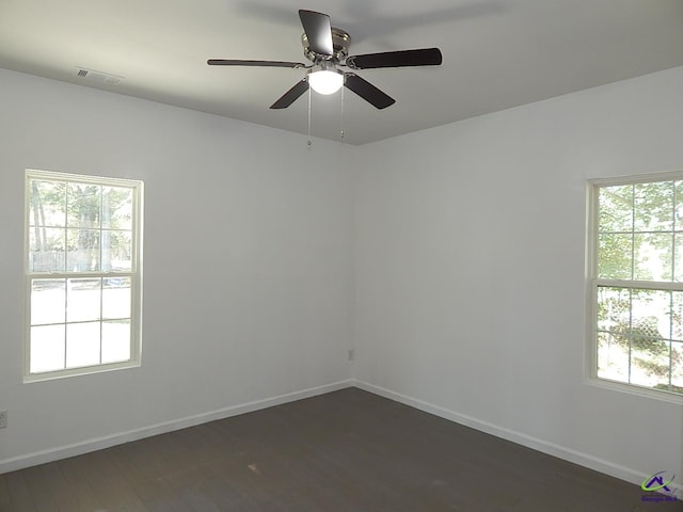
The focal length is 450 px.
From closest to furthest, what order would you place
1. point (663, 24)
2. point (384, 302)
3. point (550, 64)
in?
point (663, 24), point (550, 64), point (384, 302)

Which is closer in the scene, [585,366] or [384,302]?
[585,366]

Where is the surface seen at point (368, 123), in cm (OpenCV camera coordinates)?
(26, -127, 427)

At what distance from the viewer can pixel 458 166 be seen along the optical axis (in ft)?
13.9

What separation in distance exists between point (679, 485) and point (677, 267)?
4.68 ft

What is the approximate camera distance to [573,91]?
3.39m

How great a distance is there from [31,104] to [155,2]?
1652mm

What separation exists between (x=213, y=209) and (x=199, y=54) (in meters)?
1.60

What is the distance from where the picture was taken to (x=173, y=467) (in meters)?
3.25

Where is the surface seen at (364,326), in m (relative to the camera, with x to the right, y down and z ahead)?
(0.27, 0.82, 5.18)

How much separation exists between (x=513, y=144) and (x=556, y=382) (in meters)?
1.98

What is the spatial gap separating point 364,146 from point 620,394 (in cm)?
346

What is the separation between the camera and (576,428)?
11.1 feet

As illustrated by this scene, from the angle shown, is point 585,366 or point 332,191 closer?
point 585,366

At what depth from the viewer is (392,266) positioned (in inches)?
192

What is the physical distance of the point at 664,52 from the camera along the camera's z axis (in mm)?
2729

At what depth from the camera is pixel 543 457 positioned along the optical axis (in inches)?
137

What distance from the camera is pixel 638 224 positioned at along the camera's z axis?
10.5 ft

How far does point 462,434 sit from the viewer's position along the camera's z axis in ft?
12.8

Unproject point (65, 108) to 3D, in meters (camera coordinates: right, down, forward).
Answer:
(-2.07, -1.11, 3.36)

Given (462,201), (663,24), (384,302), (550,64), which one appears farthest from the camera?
(384,302)

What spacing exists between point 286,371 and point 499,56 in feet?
11.3

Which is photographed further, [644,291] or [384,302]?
[384,302]
